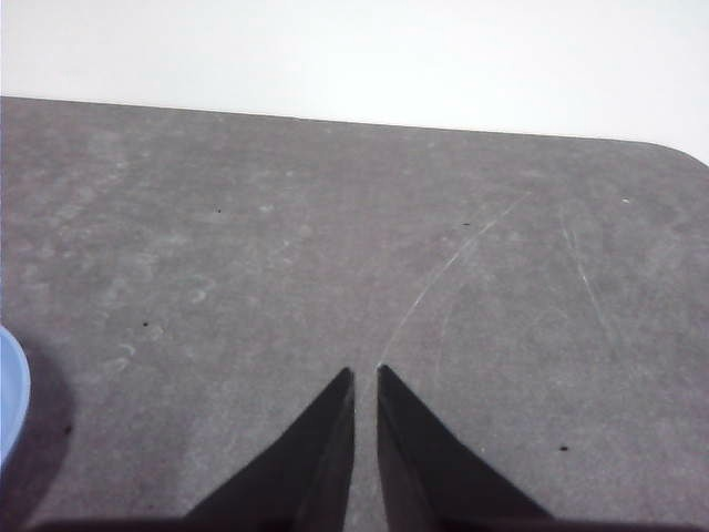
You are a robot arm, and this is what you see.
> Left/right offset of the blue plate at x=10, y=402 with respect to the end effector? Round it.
7 inches left
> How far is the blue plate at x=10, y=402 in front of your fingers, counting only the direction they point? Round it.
~4 inches
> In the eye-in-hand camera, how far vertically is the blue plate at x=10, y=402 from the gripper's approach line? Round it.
3 inches down
